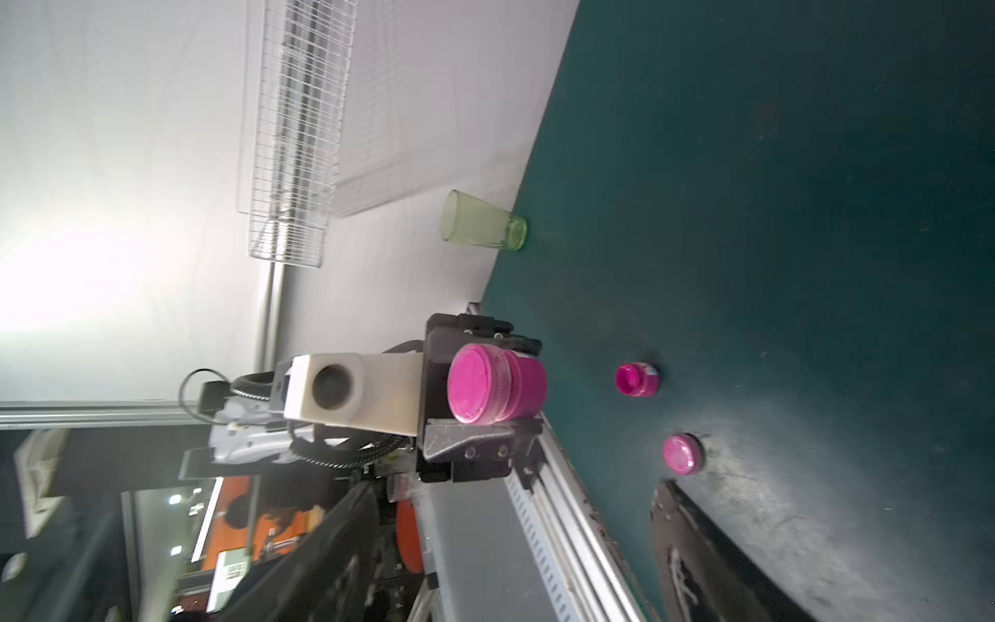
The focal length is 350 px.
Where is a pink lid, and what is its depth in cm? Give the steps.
Position in the image: (682, 448)
Opposite edges: (664, 459), (702, 449)
Size in pixels = √((702 - 664)² + (459 - 449)²) = 39 px
Real size ≈ 3.5 cm
Distance = focal length · real size / size in pixels = 350 · 3.5 / 39 = 31.4 cm
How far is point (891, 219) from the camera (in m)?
0.235
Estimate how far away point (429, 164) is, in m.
0.676
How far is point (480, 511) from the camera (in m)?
0.636
